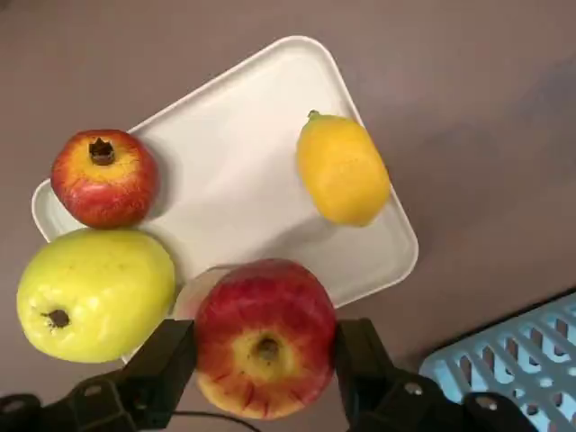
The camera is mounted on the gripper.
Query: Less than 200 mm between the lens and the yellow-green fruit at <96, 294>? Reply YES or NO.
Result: NO
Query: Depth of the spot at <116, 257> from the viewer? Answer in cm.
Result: 25.8
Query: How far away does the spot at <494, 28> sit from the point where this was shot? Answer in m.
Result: 0.259
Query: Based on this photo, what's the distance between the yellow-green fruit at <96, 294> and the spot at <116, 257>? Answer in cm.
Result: 2.9
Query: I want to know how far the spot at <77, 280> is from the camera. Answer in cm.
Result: 24.2
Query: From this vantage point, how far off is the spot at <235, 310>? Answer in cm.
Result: 13.1
